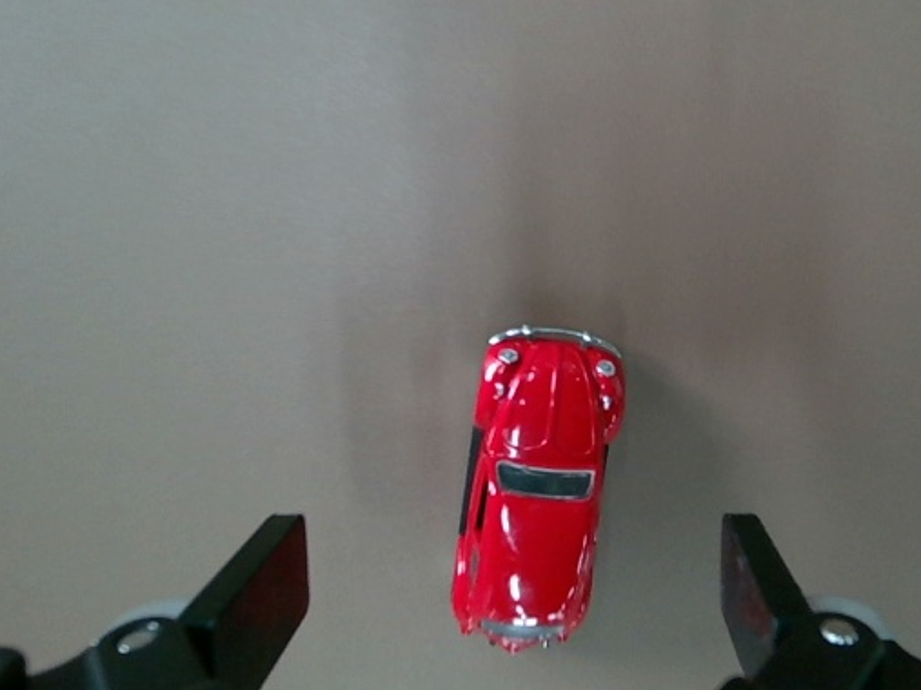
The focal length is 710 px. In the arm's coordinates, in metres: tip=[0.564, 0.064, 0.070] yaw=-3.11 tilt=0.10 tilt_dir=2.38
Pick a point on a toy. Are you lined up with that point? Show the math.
Toy: pixel (538, 491)
Spot straight below the gripper: (514, 463)
Gap right in the image ~ 0.007 m
Gap up in the image ~ -0.008 m
Image right, in the arm's axes = (cos(yaw), sin(yaw)) = (cos(-3.11), sin(-3.11)) = (-1.000, -0.032)
Image up, in the arm's axes = (-sin(yaw), cos(yaw)) = (0.032, -1.000)
Move = gap right * image right + gap up * image up = 0.007 * (-1.000, -0.032) + (-0.008) * (0.032, -1.000) = (-0.007, 0.008) m
Target = tip + move = (0.564, 0.064) + (-0.007, 0.008) = (0.557, 0.072) m
Length of the move = sqrt((-0.007)**2 + 0.008**2) = 0.011 m
Lined up (within 0.02 m)? 0.011 < 0.02, so yes
